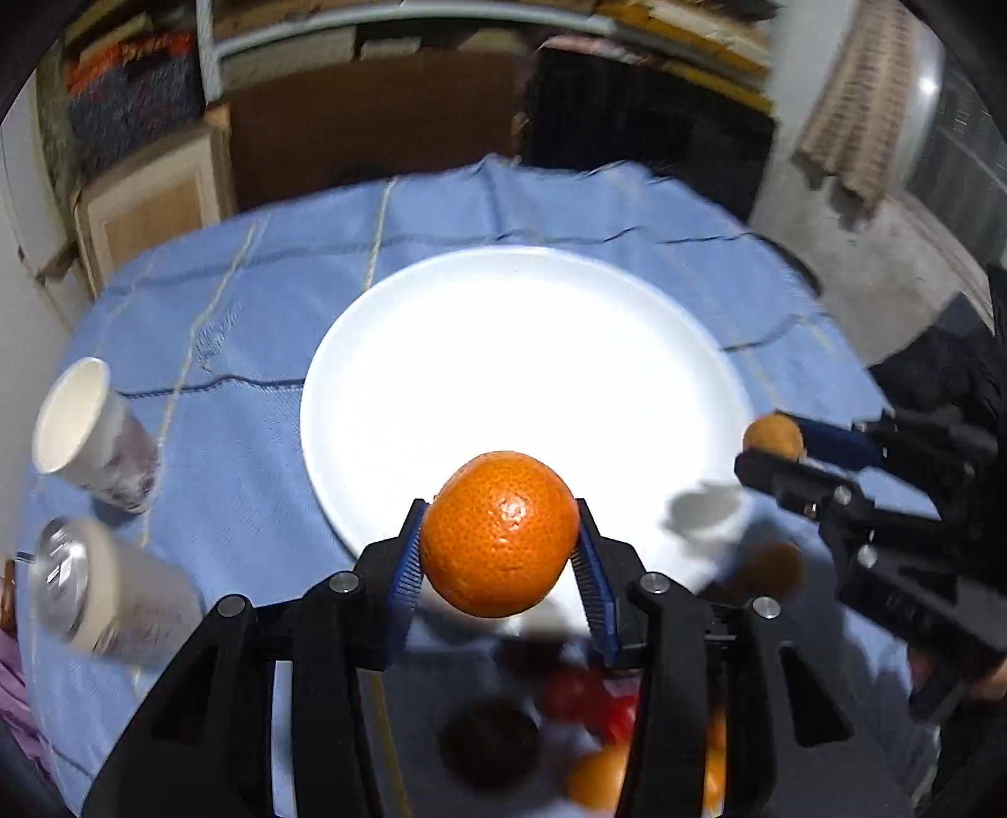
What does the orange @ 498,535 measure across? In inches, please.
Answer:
About 1.5 inches.
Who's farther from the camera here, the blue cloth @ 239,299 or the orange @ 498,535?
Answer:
Probably the blue cloth.
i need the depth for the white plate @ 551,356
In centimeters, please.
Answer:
The camera is 25.4 centimeters from the white plate @ 551,356.
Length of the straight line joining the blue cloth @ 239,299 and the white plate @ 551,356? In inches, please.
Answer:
Best guess: 10.8 inches.
